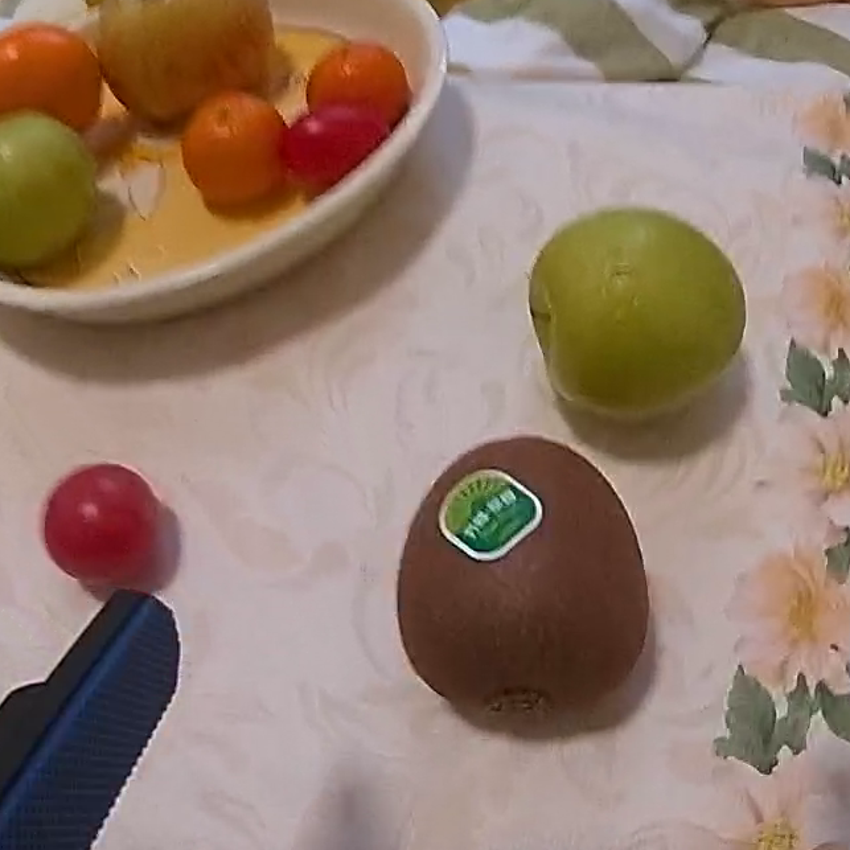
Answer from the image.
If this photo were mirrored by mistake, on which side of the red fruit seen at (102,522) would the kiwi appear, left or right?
Left
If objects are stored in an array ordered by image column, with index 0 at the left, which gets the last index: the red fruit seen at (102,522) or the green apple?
The green apple
